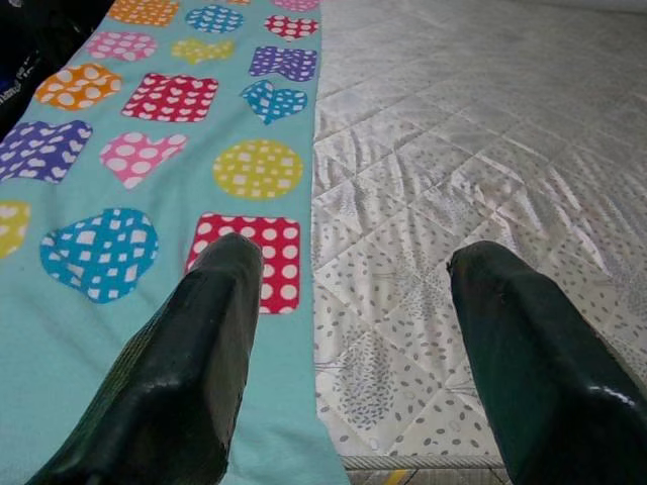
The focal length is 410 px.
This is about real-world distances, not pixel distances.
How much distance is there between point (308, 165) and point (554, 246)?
0.39m

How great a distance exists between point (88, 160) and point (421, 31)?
877 mm

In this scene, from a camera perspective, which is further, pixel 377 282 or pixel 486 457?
pixel 377 282

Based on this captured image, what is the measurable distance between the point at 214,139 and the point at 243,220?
0.18 meters

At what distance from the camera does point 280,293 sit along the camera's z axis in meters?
0.49

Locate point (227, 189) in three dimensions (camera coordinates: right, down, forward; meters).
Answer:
(-0.140, -0.070, 0.592)

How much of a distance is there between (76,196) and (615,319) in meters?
0.72

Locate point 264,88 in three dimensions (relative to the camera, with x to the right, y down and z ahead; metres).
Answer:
(-0.115, -0.283, 0.776)

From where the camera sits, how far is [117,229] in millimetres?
516

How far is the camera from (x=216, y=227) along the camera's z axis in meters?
0.54

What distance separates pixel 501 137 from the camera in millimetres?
784

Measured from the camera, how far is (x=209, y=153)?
2.097ft

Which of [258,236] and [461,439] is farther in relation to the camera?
[258,236]

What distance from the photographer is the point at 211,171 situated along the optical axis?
61.3 centimetres

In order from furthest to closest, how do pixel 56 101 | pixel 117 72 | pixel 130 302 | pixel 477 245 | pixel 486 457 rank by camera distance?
pixel 117 72 > pixel 56 101 > pixel 130 302 > pixel 486 457 > pixel 477 245

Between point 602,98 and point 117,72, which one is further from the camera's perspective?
point 602,98

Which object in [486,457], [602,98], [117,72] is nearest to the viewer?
[486,457]

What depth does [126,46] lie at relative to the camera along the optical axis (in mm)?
812

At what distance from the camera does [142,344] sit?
64 mm

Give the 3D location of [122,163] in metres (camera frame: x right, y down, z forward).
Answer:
(-0.296, -0.109, 0.599)

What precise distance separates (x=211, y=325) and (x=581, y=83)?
3.912ft

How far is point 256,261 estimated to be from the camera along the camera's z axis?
93mm

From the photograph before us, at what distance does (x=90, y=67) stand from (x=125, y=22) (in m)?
0.20
